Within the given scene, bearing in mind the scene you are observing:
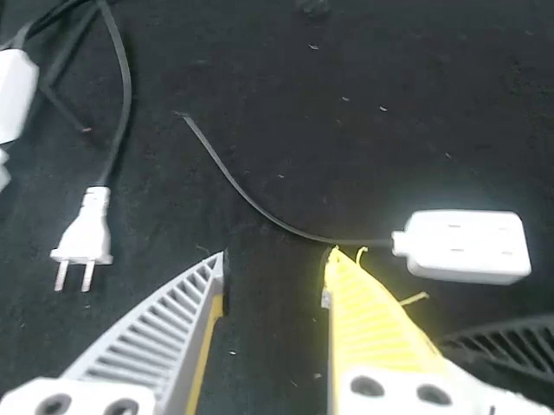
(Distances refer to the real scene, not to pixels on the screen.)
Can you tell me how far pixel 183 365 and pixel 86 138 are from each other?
7.25 inches

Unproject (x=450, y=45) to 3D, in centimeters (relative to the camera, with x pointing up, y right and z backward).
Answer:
(10.3, 12.1, -26.1)

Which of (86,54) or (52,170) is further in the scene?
(86,54)

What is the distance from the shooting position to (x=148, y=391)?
7.0 cm

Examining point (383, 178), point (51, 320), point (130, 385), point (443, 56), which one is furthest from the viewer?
point (443, 56)

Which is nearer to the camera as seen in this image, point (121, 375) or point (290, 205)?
point (121, 375)

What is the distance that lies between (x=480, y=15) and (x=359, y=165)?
0.512 ft

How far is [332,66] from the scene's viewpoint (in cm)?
25.3

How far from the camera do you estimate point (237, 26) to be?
27.1 cm

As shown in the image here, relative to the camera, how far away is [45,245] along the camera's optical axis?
0.653ft

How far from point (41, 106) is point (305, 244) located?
7.01 inches

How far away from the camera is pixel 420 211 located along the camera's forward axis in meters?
0.207

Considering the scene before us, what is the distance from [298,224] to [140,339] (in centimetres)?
12.7

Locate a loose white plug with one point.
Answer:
(83, 242)

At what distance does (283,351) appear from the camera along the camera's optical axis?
176mm

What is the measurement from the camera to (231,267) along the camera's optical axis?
19.3cm

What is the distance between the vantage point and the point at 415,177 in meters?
0.216

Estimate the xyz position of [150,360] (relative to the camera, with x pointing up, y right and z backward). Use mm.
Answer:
(-33, -24, -81)
